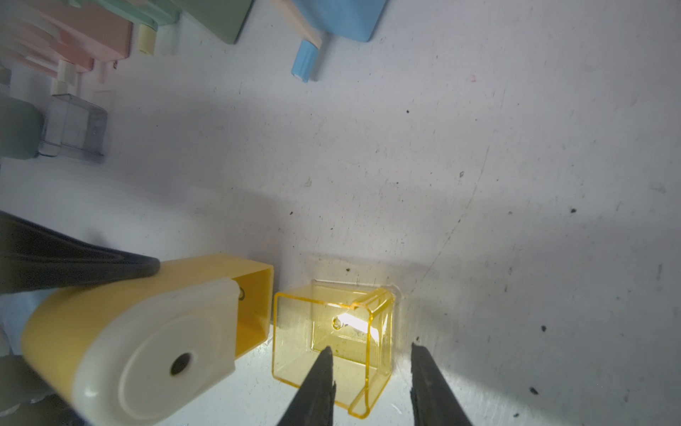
fingertips → the yellow pencil sharpener seen at (x=337, y=315) = 50 mm
